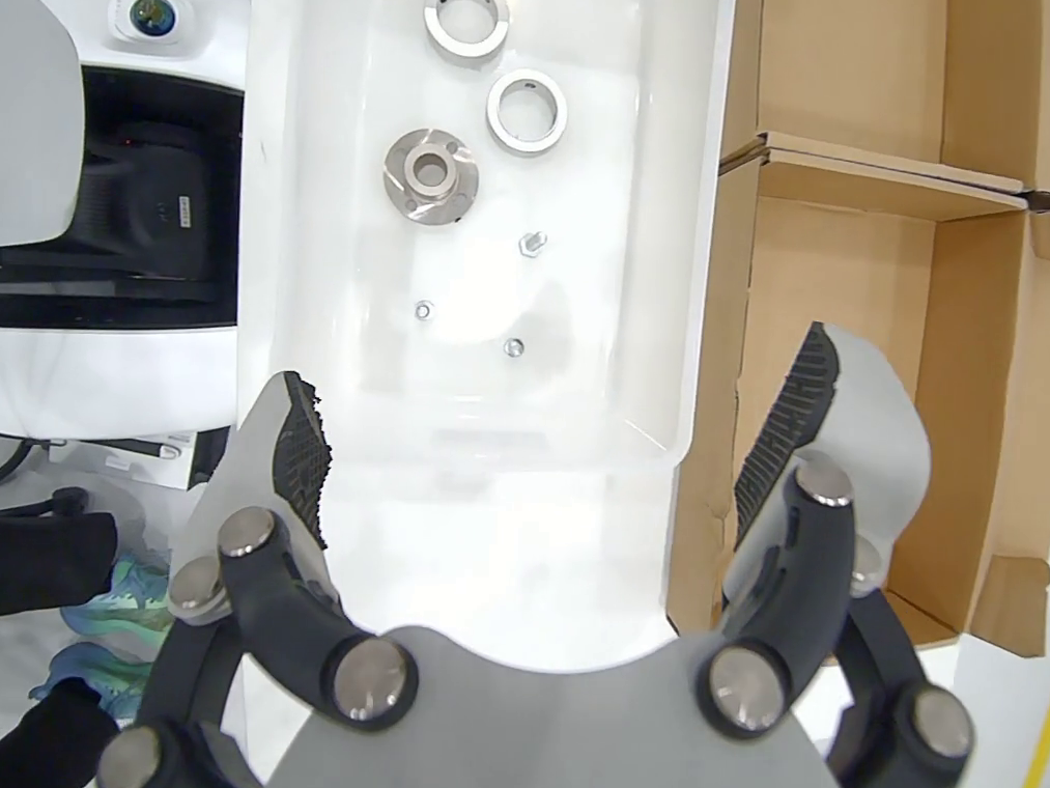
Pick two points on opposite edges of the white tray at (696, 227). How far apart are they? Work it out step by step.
Real size ~ 19.4 cm
Edge pixels: (286, 126), (715, 169)
Size in the image = sqrt((715 - 286)**2 + (169 - 126)**2) = 431 px
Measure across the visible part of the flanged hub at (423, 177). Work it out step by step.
Real size ~ 5.4 cm
Edge pixels: (384, 177), (478, 177)
Size in the image = 478 - 384 = 94 px
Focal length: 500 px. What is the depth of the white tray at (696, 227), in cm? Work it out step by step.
Distance from the camera = focal length * real size / size in the image = 500 * 19.4 / 431 = 22.5 cm
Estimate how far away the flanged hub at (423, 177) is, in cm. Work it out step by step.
Distance from the camera = focal length * real size / size in the image = 500 * 5.4 / 94 = 28.7 cm
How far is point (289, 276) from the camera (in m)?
0.21
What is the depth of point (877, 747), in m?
0.06
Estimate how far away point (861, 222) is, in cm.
36.8
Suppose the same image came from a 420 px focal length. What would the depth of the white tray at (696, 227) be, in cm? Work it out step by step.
Distance from the camera = focal length * real size / size in the image = 420 * 19.4 / 431 = 18.9 cm
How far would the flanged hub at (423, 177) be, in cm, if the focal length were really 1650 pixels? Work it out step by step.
Distance from the camera = focal length * real size / size in the image = 1650 * 5.4 / 94 = 94.8 cm
